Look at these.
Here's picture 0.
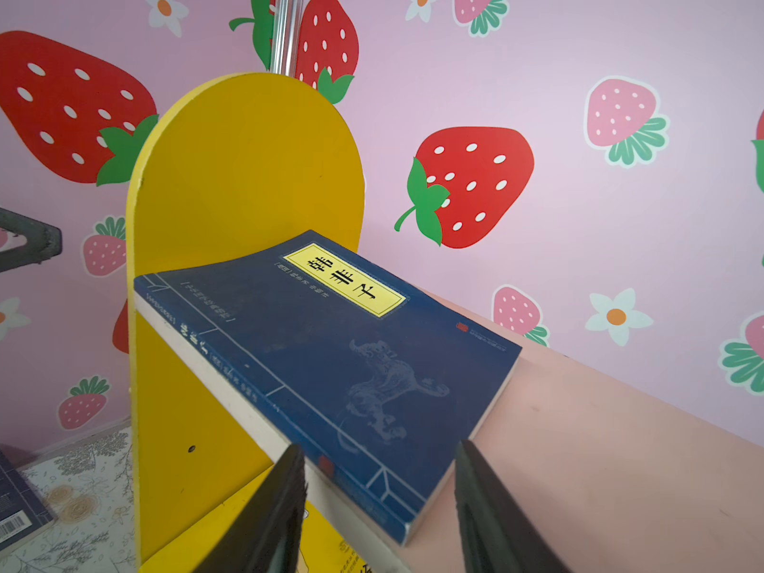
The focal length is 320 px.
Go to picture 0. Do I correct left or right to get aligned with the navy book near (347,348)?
left
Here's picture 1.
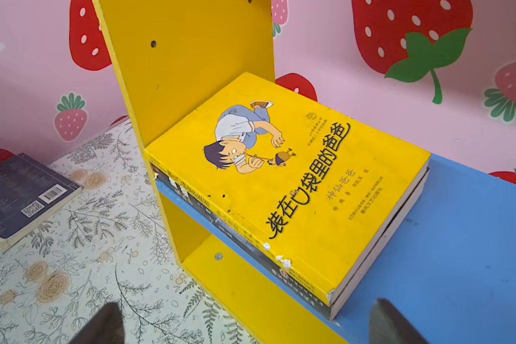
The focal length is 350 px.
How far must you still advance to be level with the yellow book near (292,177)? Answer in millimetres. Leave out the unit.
169
